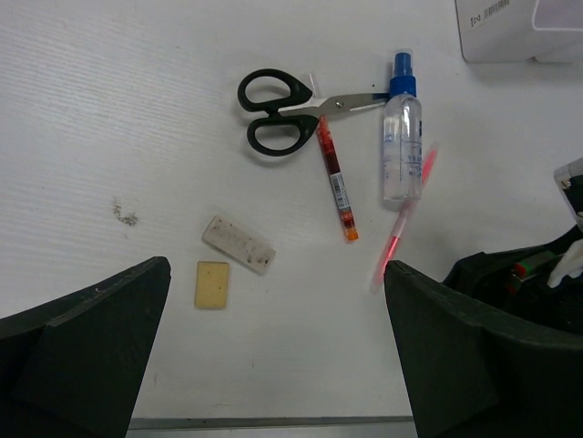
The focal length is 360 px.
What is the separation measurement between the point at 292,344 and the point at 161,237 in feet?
0.44

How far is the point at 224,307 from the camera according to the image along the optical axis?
270 millimetres

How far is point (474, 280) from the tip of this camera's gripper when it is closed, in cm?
12.5

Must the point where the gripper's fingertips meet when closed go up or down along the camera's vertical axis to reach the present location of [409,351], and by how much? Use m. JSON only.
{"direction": "down", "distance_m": 0.025}

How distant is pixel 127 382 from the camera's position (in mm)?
113

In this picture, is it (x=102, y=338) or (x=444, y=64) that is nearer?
(x=102, y=338)

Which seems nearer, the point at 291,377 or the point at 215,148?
the point at 215,148

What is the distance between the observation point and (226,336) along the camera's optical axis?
10.66 inches

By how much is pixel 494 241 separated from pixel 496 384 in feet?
1.14

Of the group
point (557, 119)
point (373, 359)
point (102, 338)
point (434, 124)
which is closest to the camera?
point (102, 338)

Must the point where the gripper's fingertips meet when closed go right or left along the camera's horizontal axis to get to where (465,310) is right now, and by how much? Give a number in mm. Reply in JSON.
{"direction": "right", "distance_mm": 51}

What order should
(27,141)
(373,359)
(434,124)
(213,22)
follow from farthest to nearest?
(434,124) → (373,359) → (213,22) → (27,141)

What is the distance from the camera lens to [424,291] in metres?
0.11

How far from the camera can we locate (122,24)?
245mm

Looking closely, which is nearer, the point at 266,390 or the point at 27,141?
the point at 27,141

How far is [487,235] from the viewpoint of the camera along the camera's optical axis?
366 millimetres

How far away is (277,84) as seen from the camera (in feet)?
0.94

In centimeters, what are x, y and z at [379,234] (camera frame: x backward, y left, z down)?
(-31.9, -8.3, 0.8)

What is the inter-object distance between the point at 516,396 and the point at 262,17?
29.9cm

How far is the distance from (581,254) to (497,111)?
21.6 centimetres

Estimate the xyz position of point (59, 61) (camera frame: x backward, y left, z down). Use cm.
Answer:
(-23.2, 15.0, -10.7)

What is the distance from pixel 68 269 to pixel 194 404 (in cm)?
13.2

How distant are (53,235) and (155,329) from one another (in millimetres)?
143

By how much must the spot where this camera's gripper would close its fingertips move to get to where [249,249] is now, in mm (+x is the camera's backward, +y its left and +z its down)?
(-118, 23, 2)

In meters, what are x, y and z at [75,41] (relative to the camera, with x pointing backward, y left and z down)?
(-0.235, 0.142, -0.122)

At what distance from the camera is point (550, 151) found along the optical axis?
401 mm

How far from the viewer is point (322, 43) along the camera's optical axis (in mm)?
300
